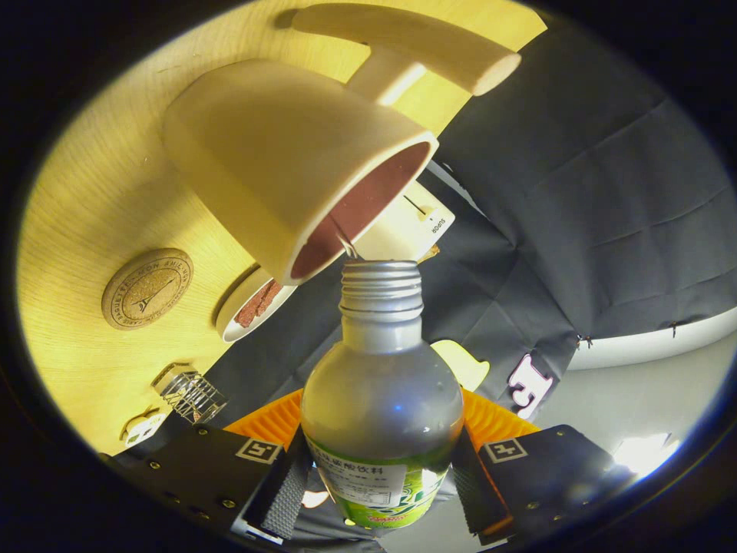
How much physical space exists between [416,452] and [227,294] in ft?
1.010

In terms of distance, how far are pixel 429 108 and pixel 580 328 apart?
1.559 metres

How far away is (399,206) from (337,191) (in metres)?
0.357

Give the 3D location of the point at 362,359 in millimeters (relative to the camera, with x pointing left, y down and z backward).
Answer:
(2, 32, -81)

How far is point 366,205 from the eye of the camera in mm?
126

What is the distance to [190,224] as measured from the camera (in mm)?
145

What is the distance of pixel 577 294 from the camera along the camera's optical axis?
957 mm

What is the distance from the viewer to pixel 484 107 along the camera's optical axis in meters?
0.599

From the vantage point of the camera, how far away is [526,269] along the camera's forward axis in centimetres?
101.2

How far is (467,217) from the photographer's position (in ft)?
3.115

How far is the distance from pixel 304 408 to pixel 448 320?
796 mm

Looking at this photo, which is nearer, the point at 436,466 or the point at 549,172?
the point at 436,466

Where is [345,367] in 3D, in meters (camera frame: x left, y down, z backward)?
(0.008, 0.036, -0.081)

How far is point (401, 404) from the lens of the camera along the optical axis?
0.070 m

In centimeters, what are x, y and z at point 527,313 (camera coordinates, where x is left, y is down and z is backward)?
(-70.9, 18.6, -95.9)

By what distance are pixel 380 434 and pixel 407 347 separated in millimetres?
36

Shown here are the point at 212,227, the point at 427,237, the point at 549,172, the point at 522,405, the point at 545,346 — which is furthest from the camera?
the point at 545,346

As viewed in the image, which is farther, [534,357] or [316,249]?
[534,357]

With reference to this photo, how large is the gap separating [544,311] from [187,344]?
1345 millimetres

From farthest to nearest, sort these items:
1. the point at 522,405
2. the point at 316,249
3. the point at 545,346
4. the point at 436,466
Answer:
the point at 545,346, the point at 522,405, the point at 316,249, the point at 436,466

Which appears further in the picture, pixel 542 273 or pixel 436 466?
pixel 542 273

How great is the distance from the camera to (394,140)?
0.055 meters

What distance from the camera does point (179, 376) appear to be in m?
0.260
